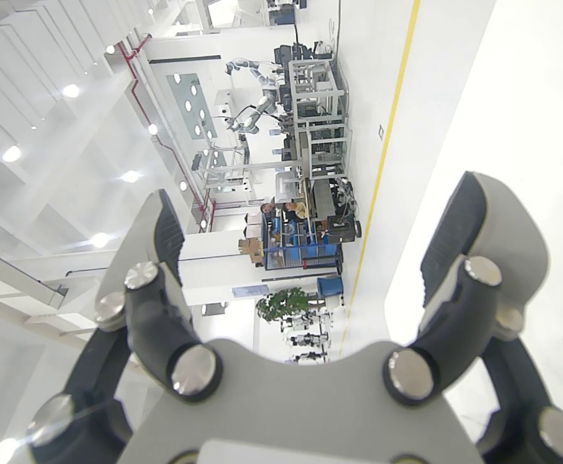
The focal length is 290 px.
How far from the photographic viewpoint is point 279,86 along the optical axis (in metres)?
3.844

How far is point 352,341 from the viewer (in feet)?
18.504

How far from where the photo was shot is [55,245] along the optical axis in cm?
532.7

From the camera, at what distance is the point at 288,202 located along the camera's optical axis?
506.5 cm

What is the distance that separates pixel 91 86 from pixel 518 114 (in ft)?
21.585

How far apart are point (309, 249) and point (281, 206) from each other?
1032mm

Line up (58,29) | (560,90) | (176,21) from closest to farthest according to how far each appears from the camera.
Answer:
(560,90) → (58,29) → (176,21)

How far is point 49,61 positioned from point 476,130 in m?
5.166

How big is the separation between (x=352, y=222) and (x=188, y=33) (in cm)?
577.9

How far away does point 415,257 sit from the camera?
57.2cm

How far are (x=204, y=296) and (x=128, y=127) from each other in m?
3.944

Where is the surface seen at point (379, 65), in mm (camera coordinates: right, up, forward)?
(939, 1596, 2371)

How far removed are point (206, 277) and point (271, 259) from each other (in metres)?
1.425

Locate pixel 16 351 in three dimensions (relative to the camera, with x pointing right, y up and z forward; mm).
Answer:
(-3940, -1687, 5094)

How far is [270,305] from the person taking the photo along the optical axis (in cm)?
649.6

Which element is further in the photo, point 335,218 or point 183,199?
point 183,199

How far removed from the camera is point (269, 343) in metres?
7.565

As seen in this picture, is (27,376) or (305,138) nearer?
(305,138)

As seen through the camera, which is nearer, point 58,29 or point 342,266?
point 58,29

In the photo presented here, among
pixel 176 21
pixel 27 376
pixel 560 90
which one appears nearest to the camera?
pixel 560 90

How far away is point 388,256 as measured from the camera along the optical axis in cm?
300.2

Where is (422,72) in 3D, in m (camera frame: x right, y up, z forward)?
(0.974, 1.096, 1.686)

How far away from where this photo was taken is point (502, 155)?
272 millimetres
